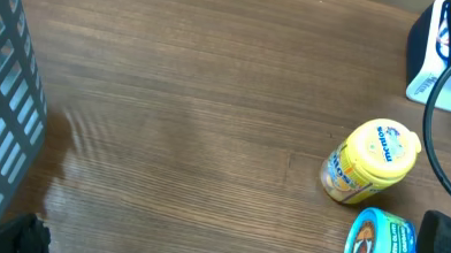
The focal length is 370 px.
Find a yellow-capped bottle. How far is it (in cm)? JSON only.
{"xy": [371, 161], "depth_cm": 32.2}
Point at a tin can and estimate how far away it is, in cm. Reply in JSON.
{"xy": [381, 242], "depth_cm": 30.9}
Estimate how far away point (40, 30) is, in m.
0.448
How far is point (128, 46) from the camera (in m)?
0.456
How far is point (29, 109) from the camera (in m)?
0.298
